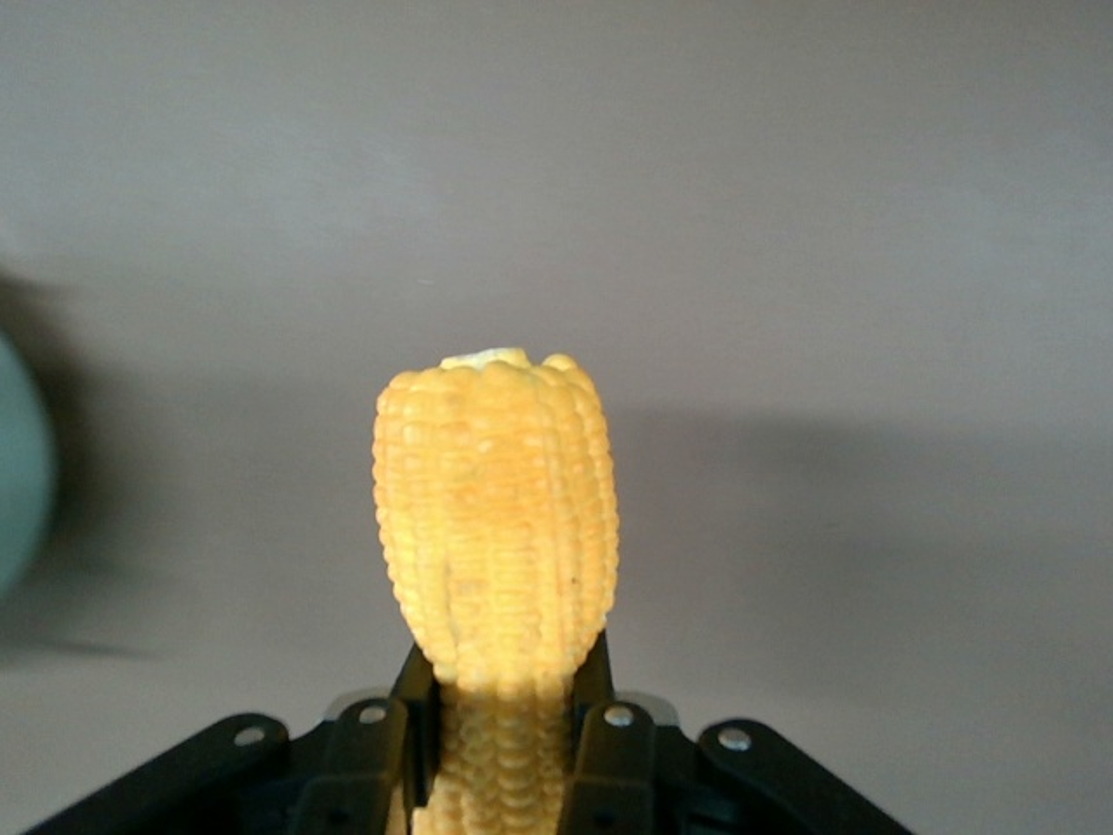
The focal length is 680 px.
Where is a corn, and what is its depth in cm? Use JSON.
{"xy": [496, 514], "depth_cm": 12.4}
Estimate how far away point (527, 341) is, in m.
0.389
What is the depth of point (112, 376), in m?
0.408
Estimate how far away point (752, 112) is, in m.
0.360
